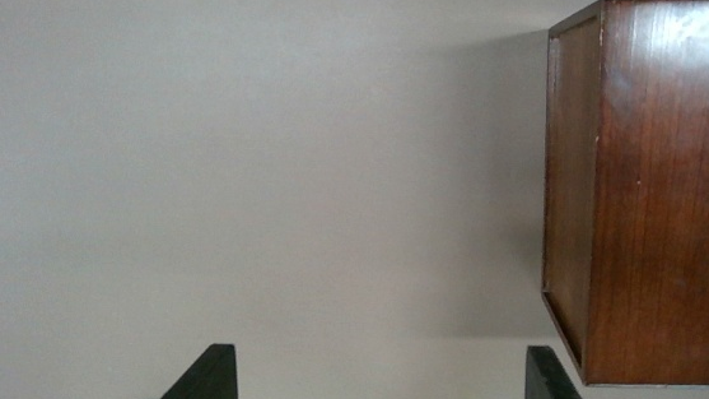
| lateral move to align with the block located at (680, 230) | right 24.2 centimeters |
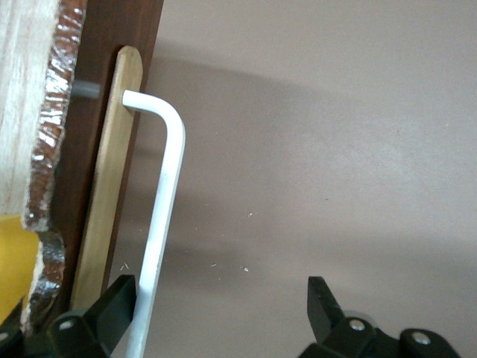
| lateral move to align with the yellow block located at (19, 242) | left 10.3 centimeters |
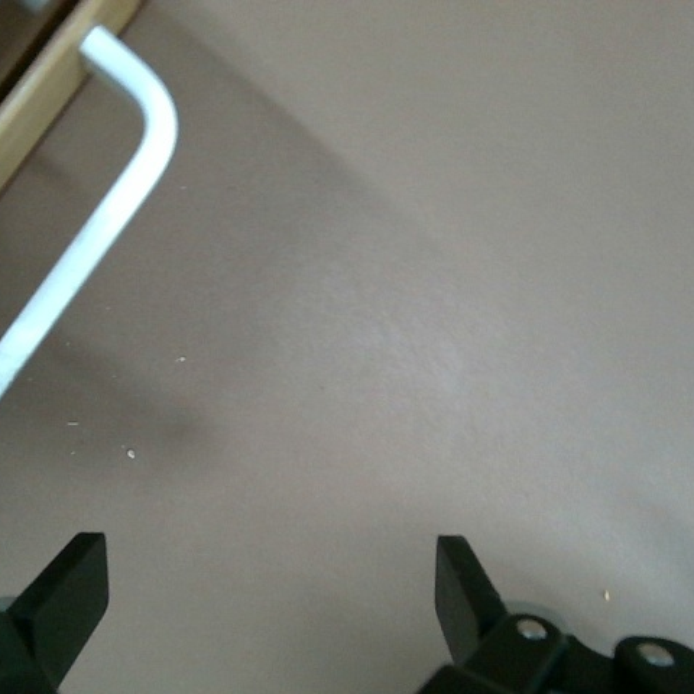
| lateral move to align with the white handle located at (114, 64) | left 5.5 centimeters |
